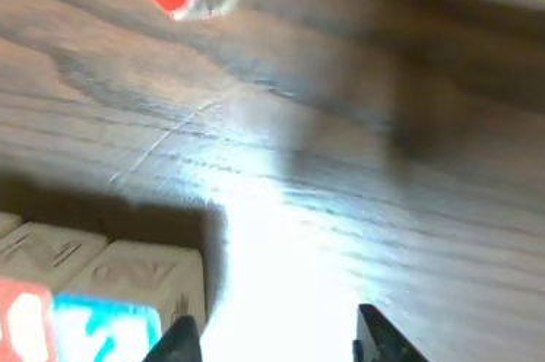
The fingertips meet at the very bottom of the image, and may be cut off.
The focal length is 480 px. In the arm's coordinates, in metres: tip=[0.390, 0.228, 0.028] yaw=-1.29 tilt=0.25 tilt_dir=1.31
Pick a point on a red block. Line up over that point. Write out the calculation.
Red block: at (10, 349)
Where the gripper would land: (295, 260)
Gap right in the image: about -0.071 m
Gap up in the image: about -0.020 m
Image right, in the arm's axes = (cos(yaw), sin(yaw)) = (cos(-1.29), sin(-1.29)) = (0.277, -0.961)
Image up, in the arm's axes = (-sin(yaw), cos(yaw)) = (0.961, 0.277)
Move = gap right * image right + gap up * image up = -0.071 * (0.277, -0.961) + (-0.020) * (0.961, 0.277) = (-0.039, 0.063) m
Goal = tip + move = (0.390, 0.228) + (-0.039, 0.063) = (0.351, 0.291) m
Distance to move = sqrt((-0.039)^2 + 0.063^2) = 0.074 m
Lined up before moving (within 0.02 m)? 0.074 >= 0.02, so no
